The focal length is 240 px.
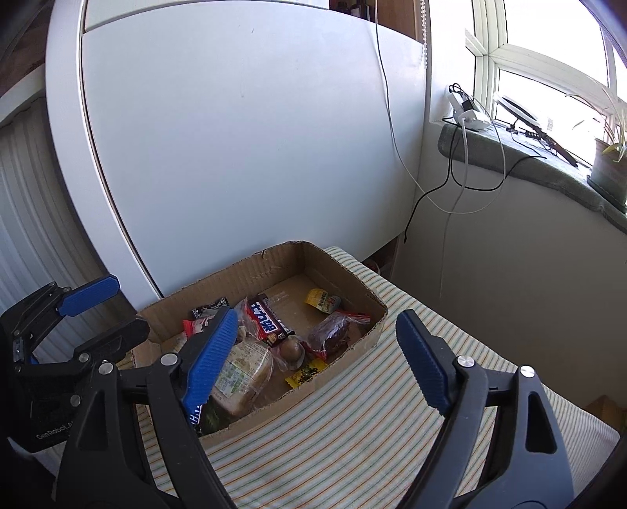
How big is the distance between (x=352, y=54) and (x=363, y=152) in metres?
0.176

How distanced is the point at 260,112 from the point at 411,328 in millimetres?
269

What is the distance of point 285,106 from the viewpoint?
0.869ft

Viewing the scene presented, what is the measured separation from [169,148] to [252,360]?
0.228 m

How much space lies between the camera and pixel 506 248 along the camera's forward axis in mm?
423

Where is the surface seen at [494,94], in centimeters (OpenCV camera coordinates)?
(72.6, -61.9, 61.7)

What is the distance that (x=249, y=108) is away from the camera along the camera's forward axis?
23.7cm

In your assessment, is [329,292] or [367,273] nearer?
[329,292]

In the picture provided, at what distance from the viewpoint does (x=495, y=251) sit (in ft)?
1.476

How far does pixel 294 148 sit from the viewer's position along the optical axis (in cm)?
30.7

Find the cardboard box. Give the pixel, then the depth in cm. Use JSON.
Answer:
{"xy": [274, 260], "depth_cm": 32.8}

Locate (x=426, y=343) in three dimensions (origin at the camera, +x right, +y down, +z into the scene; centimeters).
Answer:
(4.4, 3.8, 8.3)

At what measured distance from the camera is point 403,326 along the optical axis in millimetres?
104

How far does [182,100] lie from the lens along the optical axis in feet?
0.600

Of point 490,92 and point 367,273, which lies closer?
point 367,273

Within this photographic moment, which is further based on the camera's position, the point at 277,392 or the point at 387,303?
the point at 387,303

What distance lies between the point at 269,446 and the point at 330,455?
60 millimetres

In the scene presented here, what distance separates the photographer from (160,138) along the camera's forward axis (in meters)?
0.188
